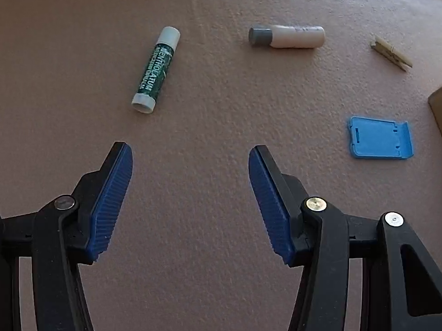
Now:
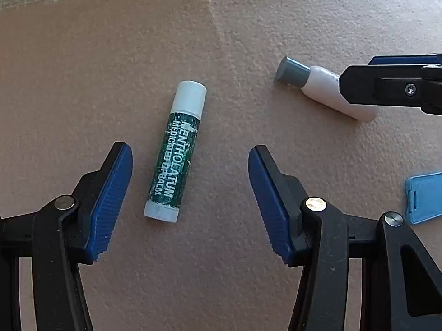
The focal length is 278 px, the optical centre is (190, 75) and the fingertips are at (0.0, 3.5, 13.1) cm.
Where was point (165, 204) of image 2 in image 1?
[144, 93]
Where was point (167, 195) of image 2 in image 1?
[147, 89]
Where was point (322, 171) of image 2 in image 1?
[265, 97]
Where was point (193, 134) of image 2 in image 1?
[168, 56]
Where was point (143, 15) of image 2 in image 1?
out of view
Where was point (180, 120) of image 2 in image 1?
[161, 47]
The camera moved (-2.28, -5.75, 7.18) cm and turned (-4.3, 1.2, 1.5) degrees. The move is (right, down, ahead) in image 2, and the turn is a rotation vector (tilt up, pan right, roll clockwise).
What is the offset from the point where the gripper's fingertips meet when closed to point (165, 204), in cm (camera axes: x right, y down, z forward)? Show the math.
Match in image 1: (144, 93)
Lens distortion: large, but it mostly cancels out here
Without the rotation = (144, 93) rotated by (4.3, -1.2, -1.5) degrees = (138, 73)
Parallax in y = 73 − 204 = -131 px
Pixels from centre = 73 − 75 = -2 px
Depth = (focal length × move down − pixels from centre × move ahead) / parallax = (278 × (-5.75) − (-2) × 7.18) / (-131) = (-1598.5 − (-14.36)) / (-131) = -1584.14 / (-131) = 12.1 cm
Right of the camera ≈ -1.2 cm
Down from the camera ≈ 6.1 cm
From the fingertips = (right, down, depth) − fingertips = (-1.2, 6.1, 12.1) − (0.0, 3.5, 13.1) = (-1.2, 2.6, -1.0) cm
Would the fingertips close on that exact spot? no
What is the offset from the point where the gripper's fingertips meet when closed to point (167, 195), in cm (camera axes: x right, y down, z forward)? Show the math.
Match in image 1: (147, 89)
Lens distortion: small
Without the rotation = (147, 89) rotated by (4.3, -1.2, -1.5) degrees = (141, 69)
Parallax in y = 69 − 195 = -126 px
Pixels from centre = 69 − 75 = -6 px
Depth = (focal length × move down − pixels from centre × move ahead) / parallax = (278 × (-5.75) − (-6) × 7.18) / (-126) = (-1598.5 − (-43.08)) / (-126) = -1555.42 / (-126) = 12.3 cm
Right of the camera ≈ -1.1 cm
Down from the camera ≈ 5.7 cm
From the fingertips = (right, down, depth) − fingertips = (-1.1, 5.7, 12.3) − (0.0, 3.5, 13.1) = (-1.1, 2.2, -0.8) cm
Would the fingertips close on that exact spot? no
